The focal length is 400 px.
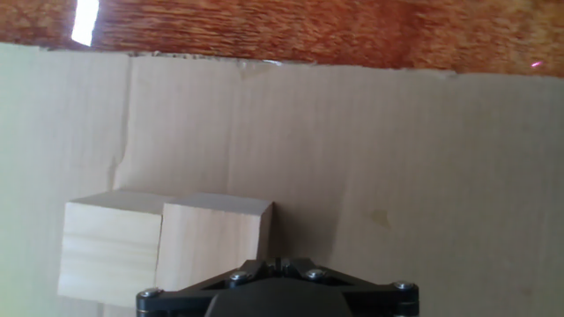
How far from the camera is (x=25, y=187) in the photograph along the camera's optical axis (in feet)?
1.006

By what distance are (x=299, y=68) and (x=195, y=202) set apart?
121 millimetres

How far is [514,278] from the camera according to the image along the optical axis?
27.4cm

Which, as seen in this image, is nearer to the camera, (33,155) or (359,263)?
(359,263)

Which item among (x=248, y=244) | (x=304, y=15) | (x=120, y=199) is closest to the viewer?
(x=248, y=244)

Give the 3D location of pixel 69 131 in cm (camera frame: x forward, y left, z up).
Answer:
(30.3, 16.3, 1.8)

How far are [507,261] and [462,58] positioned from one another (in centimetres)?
14.3

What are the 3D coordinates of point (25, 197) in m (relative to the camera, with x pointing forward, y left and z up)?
(0.307, 0.198, -0.033)

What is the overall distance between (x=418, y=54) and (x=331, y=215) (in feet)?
0.424

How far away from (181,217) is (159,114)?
10.0 cm

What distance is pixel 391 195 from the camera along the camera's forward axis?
0.920 feet

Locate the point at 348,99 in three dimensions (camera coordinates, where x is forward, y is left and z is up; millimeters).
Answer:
(283, -45, 40)

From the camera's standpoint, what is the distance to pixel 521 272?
10.77 inches

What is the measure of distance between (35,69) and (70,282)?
167 mm

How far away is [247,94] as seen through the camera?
11.42 inches

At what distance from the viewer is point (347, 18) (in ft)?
0.938

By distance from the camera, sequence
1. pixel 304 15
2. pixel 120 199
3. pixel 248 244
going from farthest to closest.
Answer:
pixel 304 15 > pixel 120 199 > pixel 248 244

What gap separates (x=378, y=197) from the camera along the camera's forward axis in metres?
0.281

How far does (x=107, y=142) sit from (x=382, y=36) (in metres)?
0.216

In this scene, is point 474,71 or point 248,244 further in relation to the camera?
point 474,71

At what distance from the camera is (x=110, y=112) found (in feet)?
0.985

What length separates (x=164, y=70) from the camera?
0.296m

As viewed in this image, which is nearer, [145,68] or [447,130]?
[447,130]
